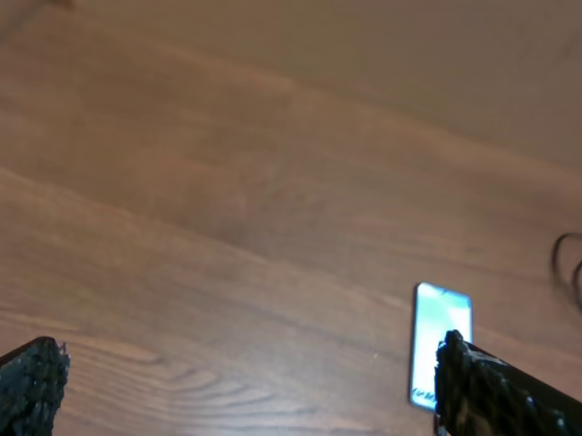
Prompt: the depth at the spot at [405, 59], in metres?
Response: 0.669 metres.

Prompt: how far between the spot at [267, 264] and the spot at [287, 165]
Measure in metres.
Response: About 0.177 metres apart.

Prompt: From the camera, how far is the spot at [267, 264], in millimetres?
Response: That's 520 millimetres.

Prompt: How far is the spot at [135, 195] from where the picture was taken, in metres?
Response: Looks like 0.529 metres.

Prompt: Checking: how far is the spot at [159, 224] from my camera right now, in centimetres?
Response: Its depth is about 51.4 centimetres.

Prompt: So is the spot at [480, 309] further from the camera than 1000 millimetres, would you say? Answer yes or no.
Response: no

